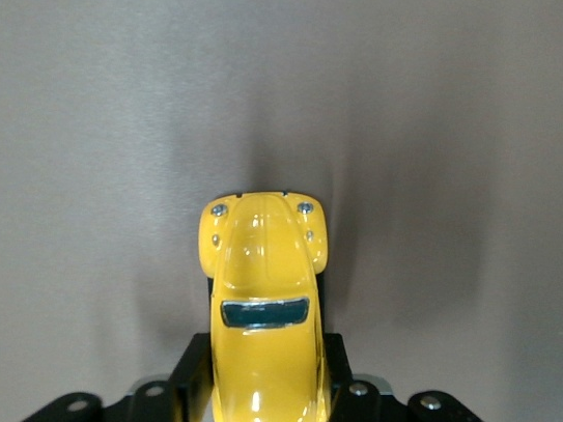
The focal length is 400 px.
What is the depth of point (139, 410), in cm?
10.6
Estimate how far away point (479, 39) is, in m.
0.156
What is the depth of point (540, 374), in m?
0.181
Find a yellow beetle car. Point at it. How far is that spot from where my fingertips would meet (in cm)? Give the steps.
Where the fingertips would meet: pixel (267, 354), depth ≈ 16.4 cm
Yellow beetle car: pixel (262, 313), depth ≈ 13.5 cm
Ahead = object depth − fingertip depth = 13.5 − 16.4 = -2.9 cm
Right of the fingertips ≈ 0.0 cm
Down from the fingertips ≈ -2.5 cm
Straight-line distance = √(ahead² + right² + down²) = √((-2.9)² + 0.0² + (-2.5)²) = 3.8 cm
